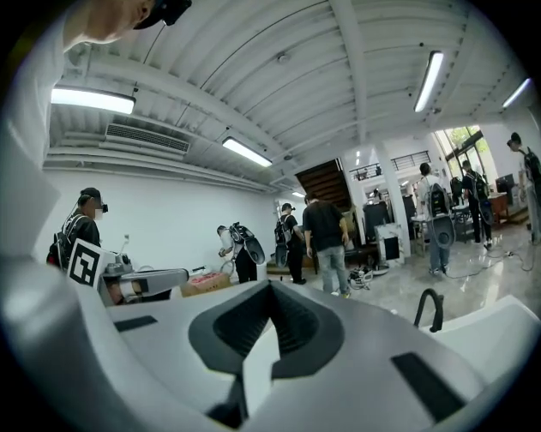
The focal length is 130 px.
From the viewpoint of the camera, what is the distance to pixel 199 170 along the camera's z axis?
229.9 cm

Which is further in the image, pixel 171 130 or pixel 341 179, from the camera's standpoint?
pixel 341 179

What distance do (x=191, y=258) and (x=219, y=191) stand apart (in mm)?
1742

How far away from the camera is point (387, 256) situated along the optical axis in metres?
1.90

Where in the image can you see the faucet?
[437,313]

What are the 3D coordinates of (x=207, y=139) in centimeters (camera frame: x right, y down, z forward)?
(-104.0, -126.7, 182.1)

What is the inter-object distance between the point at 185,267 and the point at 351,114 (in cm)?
430.7

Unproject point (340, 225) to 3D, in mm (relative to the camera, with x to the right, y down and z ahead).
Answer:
(888, 125, 1495)

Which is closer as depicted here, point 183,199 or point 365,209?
point 183,199

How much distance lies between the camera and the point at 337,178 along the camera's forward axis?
12.796 feet

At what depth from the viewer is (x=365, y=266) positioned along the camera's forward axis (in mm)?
2372

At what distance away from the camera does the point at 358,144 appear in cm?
248.9

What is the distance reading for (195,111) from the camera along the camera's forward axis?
1.37m

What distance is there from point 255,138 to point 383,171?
2.95m

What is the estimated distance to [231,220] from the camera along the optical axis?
10.750ft

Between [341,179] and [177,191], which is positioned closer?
[177,191]

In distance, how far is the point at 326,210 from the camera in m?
1.51

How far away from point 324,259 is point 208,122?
8.524 ft
